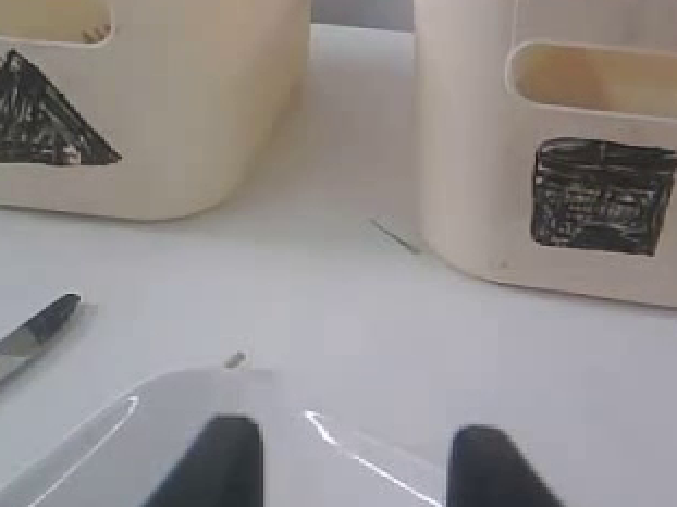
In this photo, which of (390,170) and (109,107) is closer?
(109,107)

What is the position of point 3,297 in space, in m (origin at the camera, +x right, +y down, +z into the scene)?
(-0.147, 0.019, 0.476)

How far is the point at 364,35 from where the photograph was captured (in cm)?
74.2

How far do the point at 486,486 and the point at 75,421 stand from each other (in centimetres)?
32.9

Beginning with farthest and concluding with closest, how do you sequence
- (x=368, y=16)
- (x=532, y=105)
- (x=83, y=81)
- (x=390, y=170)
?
1. (x=368, y=16)
2. (x=390, y=170)
3. (x=83, y=81)
4. (x=532, y=105)

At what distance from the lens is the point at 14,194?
20.80 inches

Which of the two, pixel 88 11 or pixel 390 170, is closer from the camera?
pixel 88 11

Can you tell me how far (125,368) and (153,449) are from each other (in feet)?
0.162

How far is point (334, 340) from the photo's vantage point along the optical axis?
0.447 meters

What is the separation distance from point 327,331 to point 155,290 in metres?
0.083

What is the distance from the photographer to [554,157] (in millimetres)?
425

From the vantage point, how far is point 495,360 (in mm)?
437

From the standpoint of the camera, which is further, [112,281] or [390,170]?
[390,170]

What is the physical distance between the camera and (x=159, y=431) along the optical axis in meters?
0.402

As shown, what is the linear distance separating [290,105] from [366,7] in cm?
21.8

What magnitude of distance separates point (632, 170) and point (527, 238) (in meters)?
0.056

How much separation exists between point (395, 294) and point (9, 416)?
6.61 inches

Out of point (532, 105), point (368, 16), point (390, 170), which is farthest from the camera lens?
point (368, 16)

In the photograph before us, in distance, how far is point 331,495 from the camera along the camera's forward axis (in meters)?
0.374

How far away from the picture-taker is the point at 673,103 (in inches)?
17.93

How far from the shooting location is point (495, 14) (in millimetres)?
395

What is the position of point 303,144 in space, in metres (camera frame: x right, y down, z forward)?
(-0.020, -0.061, 0.601)

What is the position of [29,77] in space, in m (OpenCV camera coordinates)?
(-0.138, -0.079, 0.481)
